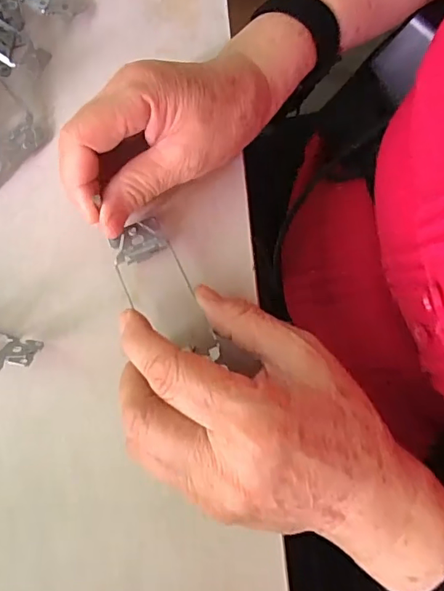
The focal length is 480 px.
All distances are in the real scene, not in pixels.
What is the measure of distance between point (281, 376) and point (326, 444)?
3.4 cm

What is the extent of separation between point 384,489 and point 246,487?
0.207 ft

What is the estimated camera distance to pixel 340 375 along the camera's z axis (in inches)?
10.46

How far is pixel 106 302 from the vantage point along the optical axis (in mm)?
291

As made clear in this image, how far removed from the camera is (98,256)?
294 millimetres

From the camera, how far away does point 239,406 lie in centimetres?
23.3

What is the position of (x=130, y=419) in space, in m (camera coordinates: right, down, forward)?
(-0.045, 0.052, 0.241)

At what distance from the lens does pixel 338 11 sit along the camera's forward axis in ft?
0.92

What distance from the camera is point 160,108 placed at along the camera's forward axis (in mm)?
233

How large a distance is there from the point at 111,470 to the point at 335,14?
29.4 centimetres

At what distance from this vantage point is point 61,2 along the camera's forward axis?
29.9 cm

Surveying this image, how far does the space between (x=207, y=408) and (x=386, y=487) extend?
3.39 inches

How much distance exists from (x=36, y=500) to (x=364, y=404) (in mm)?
173

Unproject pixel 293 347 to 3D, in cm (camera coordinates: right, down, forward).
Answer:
(3.2, 2.0, 26.4)

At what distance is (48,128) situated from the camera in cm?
30.2

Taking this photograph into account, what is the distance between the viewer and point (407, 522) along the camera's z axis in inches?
10.30

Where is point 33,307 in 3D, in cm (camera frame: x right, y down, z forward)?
(-11.5, 0.4, 28.7)
